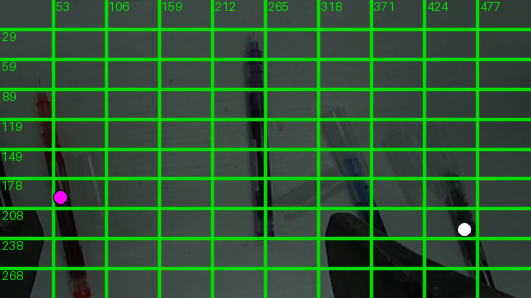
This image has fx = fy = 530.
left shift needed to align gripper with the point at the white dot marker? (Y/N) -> N
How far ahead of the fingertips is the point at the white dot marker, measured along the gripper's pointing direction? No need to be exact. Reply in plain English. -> Roughly 0.09 metres.
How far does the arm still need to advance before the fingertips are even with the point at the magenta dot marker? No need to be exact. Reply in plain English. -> About 0.08 metres.
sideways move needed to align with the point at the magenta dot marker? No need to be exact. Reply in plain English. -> Maybe 0.07 metres left.
